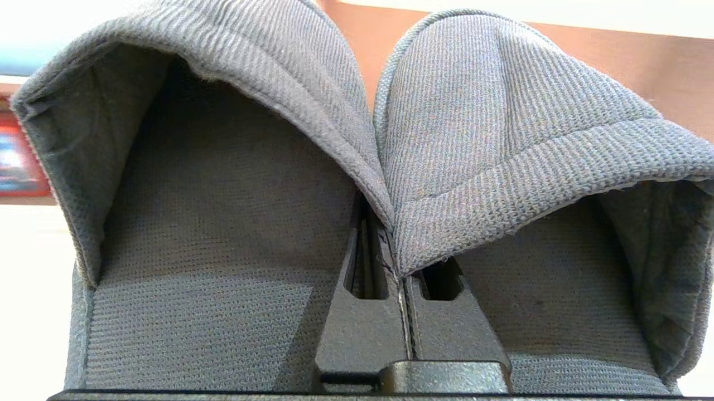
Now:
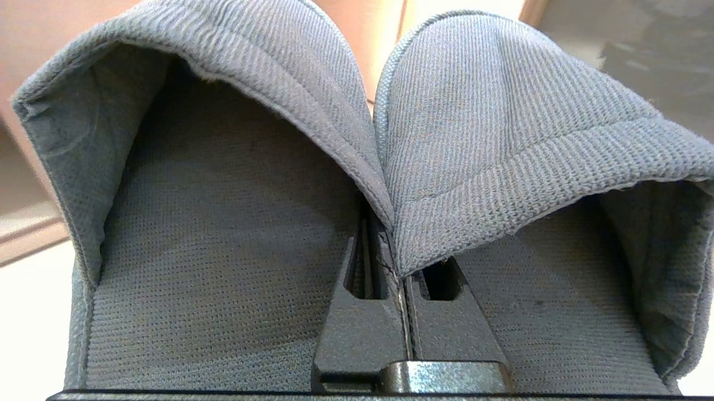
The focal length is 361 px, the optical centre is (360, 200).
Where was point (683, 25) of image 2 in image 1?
out of view
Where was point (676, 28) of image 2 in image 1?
out of view
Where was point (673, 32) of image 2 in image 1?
out of view
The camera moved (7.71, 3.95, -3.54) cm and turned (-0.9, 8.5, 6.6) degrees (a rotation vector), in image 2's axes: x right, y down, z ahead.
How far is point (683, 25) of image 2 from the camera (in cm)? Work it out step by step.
In image 1: out of view, so can't triangulate
Depth by eye: about 96.5 cm
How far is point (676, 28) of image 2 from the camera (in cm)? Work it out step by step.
In image 1: out of view, so can't triangulate
Depth by eye: about 98.0 cm
